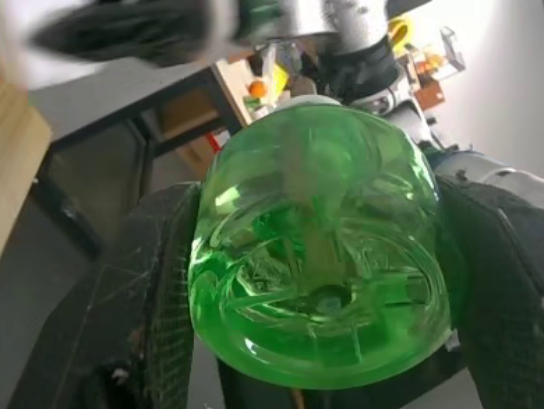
The depth of the green bottle at column 318, row 291 is 9.0 centimetres.
To grasp the green bottle at column 318, row 291, the gripper must open about 3.9 centimetres.
